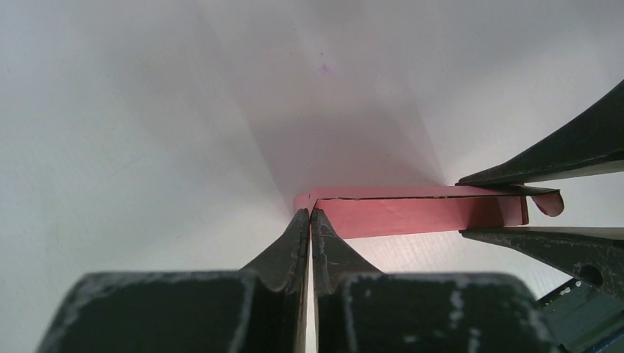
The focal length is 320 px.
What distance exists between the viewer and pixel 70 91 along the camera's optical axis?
21.8 centimetres

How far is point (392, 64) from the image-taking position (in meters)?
0.256

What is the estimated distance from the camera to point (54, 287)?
21.6cm

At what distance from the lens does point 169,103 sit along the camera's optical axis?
22.9 cm

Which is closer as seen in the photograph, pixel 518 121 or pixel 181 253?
pixel 181 253

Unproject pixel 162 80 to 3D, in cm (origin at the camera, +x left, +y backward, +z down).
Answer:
(11.0, -22.8, -7.1)

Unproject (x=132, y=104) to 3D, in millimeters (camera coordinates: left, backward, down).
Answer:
(130, -224, -52)

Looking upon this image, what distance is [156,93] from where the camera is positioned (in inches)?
8.94

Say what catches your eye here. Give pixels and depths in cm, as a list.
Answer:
- paper box [412,214]: 16.6 cm

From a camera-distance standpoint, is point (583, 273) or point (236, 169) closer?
point (583, 273)

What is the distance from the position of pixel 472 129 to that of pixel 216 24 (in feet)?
0.727

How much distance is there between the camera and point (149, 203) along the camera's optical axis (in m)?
0.226

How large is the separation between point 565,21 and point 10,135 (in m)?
0.451

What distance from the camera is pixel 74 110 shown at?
0.218 meters

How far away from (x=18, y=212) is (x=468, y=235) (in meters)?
0.291

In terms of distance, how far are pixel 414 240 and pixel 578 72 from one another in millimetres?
216

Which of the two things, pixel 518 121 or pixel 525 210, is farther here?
pixel 518 121

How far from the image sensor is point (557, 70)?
0.920ft
